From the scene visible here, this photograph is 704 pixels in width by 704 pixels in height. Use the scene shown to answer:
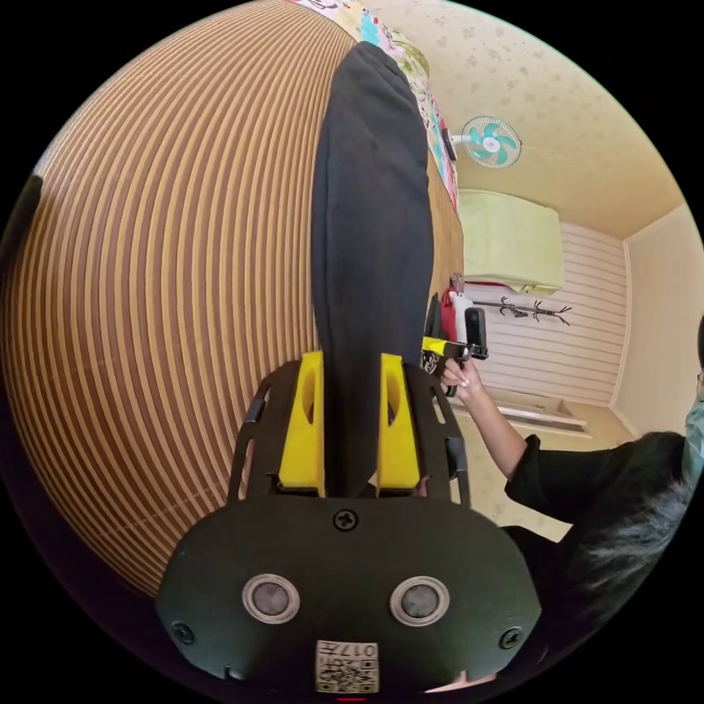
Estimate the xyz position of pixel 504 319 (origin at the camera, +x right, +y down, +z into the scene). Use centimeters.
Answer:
(181.3, -48.3, 207.9)

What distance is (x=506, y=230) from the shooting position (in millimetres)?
1557

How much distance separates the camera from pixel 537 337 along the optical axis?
75.71 inches

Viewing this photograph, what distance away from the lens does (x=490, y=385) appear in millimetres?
2373

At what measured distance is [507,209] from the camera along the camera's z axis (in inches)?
57.82

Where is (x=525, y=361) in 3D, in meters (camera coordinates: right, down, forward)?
(2.161, 0.031, 2.072)

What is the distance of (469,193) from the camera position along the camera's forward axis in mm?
1585

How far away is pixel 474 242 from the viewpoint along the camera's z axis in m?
1.74

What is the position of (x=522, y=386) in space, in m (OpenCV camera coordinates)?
(2.207, 0.349, 2.159)

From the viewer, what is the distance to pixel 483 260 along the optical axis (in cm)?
176.0

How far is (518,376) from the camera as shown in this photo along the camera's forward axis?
2.16 m

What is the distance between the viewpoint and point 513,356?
213.7 centimetres
